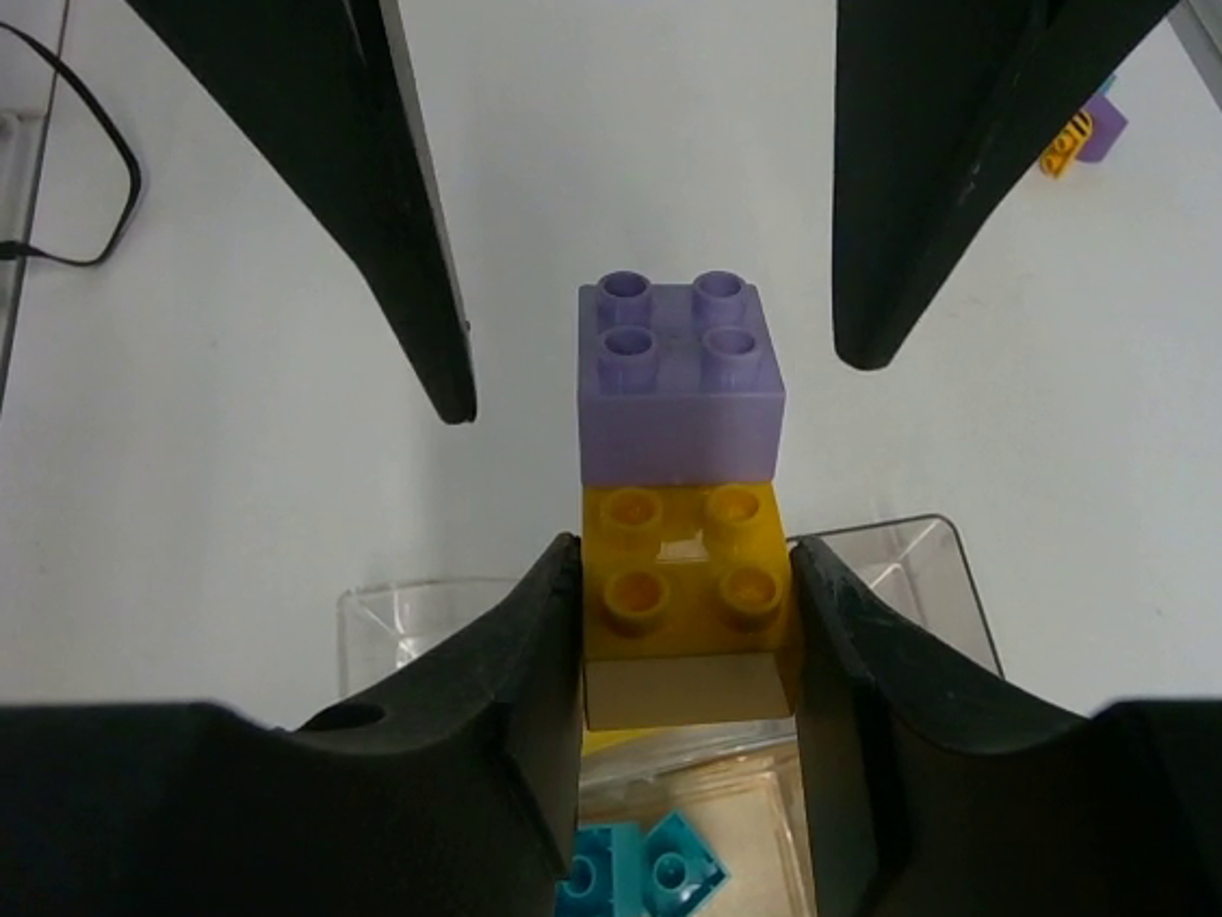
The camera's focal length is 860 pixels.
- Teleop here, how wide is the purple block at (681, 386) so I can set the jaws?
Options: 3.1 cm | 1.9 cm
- 3.1 cm
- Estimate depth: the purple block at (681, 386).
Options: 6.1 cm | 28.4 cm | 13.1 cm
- 13.1 cm
